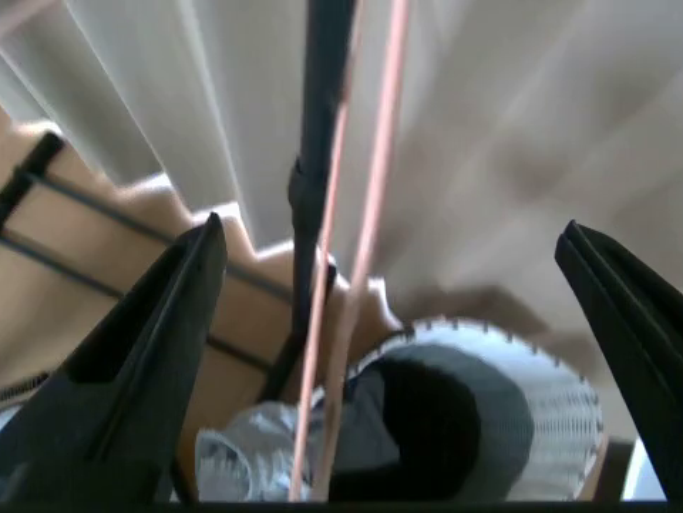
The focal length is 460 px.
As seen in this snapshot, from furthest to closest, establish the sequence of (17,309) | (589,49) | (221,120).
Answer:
(17,309) → (221,120) → (589,49)

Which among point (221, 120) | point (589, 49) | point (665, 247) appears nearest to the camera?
point (589, 49)

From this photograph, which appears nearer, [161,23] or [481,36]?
[481,36]

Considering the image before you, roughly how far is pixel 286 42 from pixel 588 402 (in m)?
0.652

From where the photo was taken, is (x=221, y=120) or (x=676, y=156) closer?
(x=676, y=156)

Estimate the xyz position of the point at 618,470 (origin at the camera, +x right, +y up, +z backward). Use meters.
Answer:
(0.628, -0.486, -1.013)

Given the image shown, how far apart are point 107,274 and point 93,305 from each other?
7.3cm

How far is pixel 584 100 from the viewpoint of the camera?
0.384 metres

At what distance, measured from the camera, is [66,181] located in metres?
1.080

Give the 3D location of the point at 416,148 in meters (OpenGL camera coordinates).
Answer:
(0.093, 0.132, -0.566)

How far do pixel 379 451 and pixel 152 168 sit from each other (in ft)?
2.579

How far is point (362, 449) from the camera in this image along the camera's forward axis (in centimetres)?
99.4

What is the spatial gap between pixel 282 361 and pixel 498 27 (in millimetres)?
824

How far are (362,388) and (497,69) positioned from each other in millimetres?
778

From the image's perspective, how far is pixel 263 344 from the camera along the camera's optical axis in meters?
1.046

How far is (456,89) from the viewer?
439 millimetres

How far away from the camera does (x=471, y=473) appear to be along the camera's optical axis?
91.2cm

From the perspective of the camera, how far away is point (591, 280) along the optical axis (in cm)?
15.4

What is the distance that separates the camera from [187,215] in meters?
1.098

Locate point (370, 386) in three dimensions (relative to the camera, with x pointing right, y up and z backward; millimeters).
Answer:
(67, -290, -1027)

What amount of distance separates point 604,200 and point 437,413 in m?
0.660

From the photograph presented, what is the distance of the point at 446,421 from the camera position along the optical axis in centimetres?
99.7

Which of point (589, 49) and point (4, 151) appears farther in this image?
point (4, 151)
